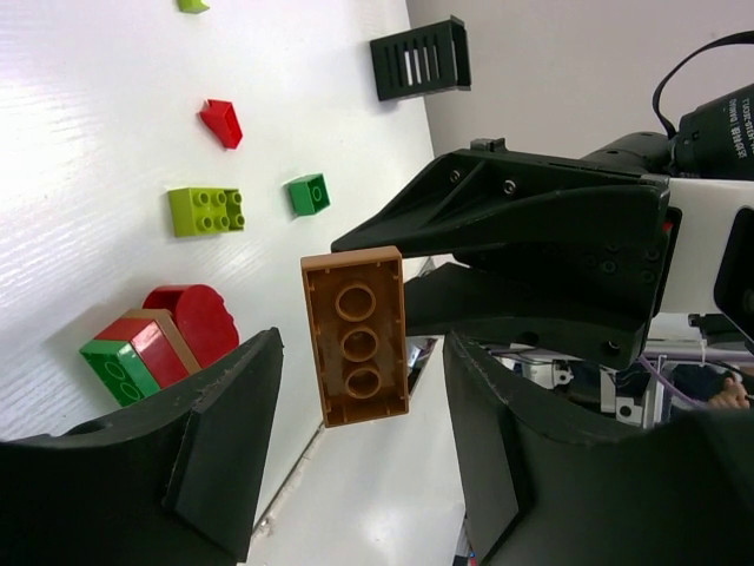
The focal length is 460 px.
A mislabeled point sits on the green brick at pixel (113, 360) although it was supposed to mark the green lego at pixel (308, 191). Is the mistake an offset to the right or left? left
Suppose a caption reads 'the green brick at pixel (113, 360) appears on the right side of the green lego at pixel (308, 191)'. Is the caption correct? no
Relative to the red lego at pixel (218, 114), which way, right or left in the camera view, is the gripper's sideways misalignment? right
